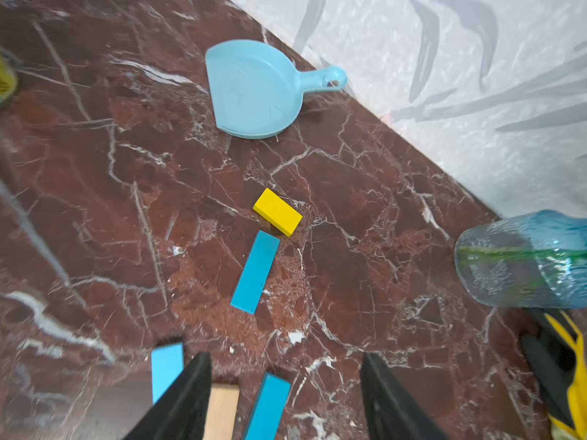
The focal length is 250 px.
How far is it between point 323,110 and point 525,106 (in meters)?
0.288

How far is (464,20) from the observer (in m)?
0.320

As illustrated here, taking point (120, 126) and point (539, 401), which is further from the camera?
point (539, 401)

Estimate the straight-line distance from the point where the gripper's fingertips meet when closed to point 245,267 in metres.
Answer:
0.205

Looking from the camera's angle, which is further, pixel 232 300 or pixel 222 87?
pixel 222 87

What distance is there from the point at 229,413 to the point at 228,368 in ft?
0.126

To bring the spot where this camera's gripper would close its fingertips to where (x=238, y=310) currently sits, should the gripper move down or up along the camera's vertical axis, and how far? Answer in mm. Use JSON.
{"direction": "down", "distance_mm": 49}

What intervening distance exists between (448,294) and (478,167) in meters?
0.229

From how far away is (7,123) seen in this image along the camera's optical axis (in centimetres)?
25.8

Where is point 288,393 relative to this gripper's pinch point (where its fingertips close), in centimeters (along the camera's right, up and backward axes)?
(-0.4, -13.8, -19.2)

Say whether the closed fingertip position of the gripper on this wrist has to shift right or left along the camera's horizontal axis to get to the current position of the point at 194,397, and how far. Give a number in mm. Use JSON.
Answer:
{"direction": "left", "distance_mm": 26}

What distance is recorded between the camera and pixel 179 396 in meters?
0.066

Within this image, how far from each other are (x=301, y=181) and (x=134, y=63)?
26.9 centimetres

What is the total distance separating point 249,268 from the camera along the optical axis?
29.3cm

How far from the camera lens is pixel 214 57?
35.9cm

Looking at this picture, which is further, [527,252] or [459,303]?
[459,303]

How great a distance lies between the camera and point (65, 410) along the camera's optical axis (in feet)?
0.725

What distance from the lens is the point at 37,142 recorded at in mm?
264

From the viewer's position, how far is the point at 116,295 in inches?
10.06

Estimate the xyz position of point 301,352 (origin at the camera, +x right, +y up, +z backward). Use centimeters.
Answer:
(0.9, -15.2, -30.5)

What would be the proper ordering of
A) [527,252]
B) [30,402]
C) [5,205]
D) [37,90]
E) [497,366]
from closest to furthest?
[30,402] < [5,205] < [37,90] < [527,252] < [497,366]

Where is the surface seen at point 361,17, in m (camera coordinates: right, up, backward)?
(0.097, 0.275, -0.362)

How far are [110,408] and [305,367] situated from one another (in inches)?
7.98

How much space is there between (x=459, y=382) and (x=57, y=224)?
0.551m

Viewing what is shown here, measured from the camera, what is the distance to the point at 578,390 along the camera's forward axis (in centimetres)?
37.5

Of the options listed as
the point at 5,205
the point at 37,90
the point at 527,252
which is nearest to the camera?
the point at 5,205

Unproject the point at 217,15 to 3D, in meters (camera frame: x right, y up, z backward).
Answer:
(-0.121, 0.301, -0.387)
